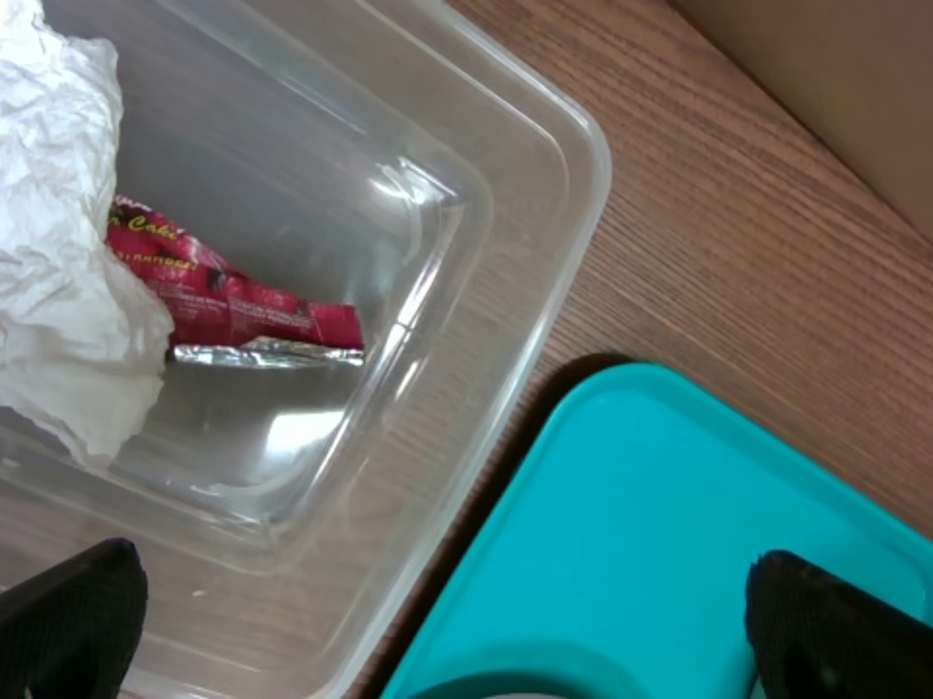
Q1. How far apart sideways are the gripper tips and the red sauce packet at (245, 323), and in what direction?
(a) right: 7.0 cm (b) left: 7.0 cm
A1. (b)

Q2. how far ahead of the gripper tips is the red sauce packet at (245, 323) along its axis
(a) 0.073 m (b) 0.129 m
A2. (b)

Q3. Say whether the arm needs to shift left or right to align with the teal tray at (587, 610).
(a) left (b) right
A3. (b)

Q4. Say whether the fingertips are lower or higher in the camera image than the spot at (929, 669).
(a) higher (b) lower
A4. (a)

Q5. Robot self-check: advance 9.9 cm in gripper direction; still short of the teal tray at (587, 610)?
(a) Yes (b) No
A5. (a)

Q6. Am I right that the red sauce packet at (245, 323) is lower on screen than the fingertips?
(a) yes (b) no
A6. (b)

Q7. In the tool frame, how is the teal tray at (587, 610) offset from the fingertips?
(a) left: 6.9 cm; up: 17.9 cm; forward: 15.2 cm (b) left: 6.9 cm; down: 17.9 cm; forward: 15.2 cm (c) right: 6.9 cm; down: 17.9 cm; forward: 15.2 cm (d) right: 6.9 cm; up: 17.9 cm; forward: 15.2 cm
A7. (c)

